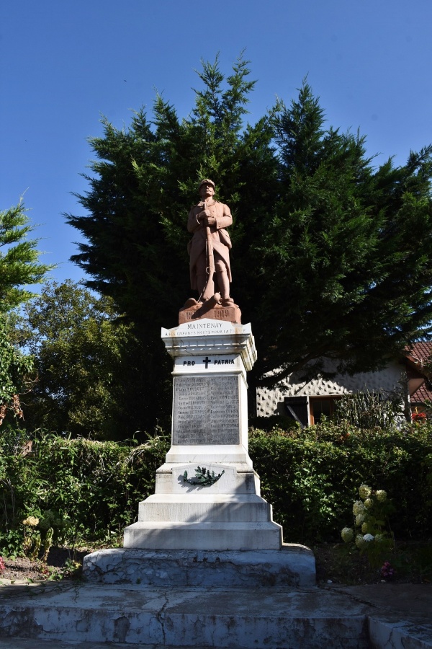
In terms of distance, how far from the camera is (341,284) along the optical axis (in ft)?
43.5

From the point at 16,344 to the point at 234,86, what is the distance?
1462 cm

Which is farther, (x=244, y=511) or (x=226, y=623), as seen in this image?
(x=244, y=511)

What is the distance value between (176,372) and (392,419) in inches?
245

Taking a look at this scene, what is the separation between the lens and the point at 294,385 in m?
20.1

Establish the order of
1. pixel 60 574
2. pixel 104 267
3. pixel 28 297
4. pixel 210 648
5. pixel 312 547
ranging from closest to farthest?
pixel 210 648 → pixel 60 574 → pixel 312 547 → pixel 28 297 → pixel 104 267

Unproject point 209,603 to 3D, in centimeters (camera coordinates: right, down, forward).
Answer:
(-6, 238, 467)

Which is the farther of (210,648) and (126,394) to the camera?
(126,394)

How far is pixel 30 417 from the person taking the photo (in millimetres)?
23078

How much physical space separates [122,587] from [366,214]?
10604mm

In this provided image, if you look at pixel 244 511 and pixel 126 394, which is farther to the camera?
pixel 126 394

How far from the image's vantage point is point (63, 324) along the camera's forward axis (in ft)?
81.8

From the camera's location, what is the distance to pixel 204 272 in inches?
320

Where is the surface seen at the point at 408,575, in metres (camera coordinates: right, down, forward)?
(1.99, 2.58, 5.64)

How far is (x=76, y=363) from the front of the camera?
75.0ft

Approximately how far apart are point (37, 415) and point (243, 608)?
2007cm

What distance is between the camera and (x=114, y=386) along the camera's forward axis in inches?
645

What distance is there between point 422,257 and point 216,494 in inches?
362

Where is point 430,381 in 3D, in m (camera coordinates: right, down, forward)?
(3.52, 0.94, 8.97)

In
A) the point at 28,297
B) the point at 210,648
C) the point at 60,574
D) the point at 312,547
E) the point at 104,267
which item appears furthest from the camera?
the point at 104,267

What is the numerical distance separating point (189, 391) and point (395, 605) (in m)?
3.63

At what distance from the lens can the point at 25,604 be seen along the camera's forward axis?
4.65 m

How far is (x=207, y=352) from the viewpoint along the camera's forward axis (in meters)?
7.36
